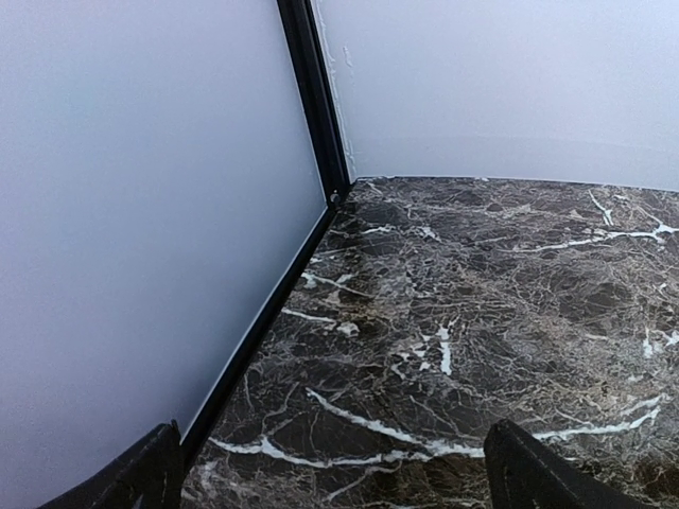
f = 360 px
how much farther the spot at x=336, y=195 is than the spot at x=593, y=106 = 17.4 cm
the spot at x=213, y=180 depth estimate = 28.5 cm
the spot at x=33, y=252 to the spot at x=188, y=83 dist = 17.1 cm
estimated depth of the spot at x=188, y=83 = 24.5 cm
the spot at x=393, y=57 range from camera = 37.5 cm
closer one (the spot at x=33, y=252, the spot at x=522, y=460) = the spot at x=522, y=460
